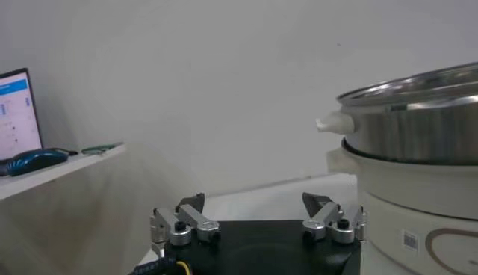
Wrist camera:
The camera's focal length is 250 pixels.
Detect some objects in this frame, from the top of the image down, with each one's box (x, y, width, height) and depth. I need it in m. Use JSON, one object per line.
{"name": "stainless steel steamer pot", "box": [317, 63, 161, 102], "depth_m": 0.228}
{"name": "white electric cooker", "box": [317, 64, 161, 211], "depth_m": 0.249}
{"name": "small green object", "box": [81, 142, 42, 13], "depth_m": 0.547}
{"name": "blue computer mouse", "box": [6, 149, 63, 27], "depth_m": 0.466}

